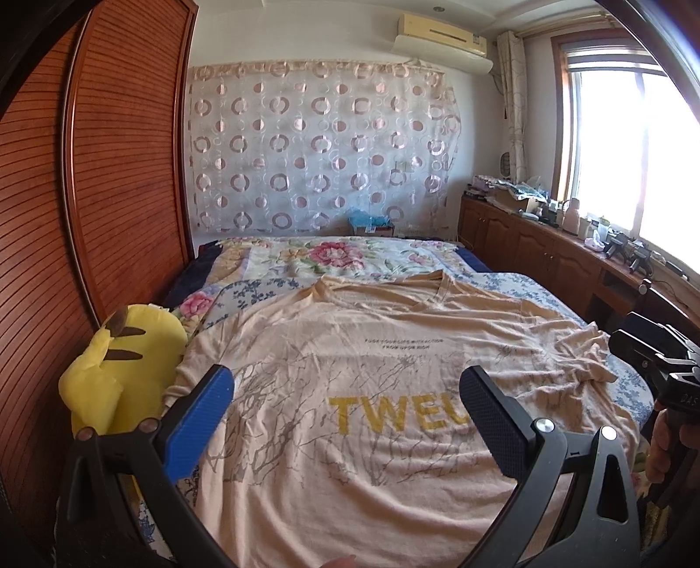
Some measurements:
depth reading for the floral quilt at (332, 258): 1.3 metres
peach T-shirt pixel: (372, 349)
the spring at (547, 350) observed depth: no spring visible
